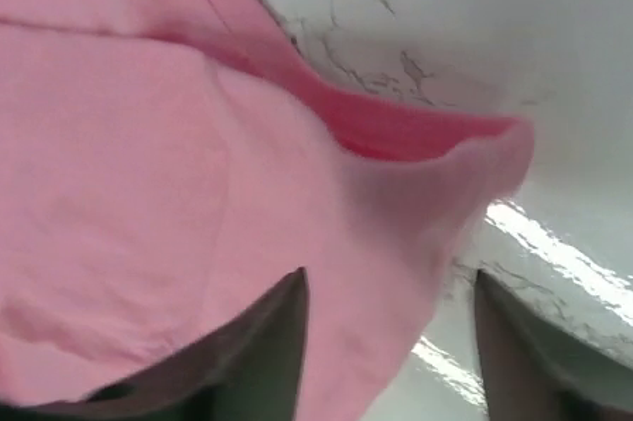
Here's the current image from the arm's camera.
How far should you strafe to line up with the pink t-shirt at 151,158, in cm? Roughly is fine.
left by 11 cm
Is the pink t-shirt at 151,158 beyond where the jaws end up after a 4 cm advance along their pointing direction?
yep
